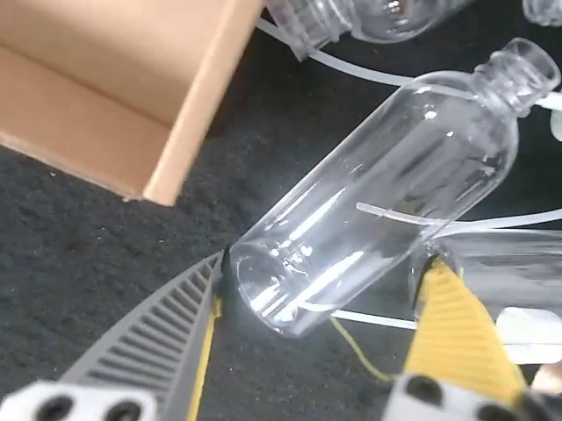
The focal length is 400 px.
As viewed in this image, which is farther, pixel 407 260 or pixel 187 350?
pixel 407 260

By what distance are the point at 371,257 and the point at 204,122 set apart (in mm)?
70

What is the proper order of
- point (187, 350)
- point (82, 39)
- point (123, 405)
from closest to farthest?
point (123, 405) < point (187, 350) < point (82, 39)

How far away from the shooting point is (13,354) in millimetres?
195

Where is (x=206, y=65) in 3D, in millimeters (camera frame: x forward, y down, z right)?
(91, -32, -15)

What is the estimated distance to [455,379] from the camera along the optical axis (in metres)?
0.082

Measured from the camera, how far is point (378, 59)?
0.451 ft

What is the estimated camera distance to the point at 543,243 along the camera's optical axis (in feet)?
0.522

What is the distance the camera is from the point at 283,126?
148 mm

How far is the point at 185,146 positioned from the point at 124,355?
4.8 cm

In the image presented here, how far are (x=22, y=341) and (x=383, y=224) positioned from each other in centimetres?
17.8

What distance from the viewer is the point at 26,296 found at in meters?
0.182

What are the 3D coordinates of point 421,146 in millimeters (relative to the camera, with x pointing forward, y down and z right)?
(119, -18, 45)

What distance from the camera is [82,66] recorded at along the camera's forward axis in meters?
0.141

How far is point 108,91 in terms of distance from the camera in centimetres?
14.4

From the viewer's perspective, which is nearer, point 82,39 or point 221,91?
point 221,91

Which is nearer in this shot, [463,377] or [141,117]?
[463,377]

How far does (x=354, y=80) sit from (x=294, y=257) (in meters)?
0.066

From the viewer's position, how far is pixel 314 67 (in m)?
0.140

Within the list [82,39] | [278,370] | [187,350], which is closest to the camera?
[187,350]

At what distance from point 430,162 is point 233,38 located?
6.8 cm

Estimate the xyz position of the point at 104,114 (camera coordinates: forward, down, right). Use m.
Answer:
(0.131, -0.030, -0.054)

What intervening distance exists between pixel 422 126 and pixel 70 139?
99 millimetres
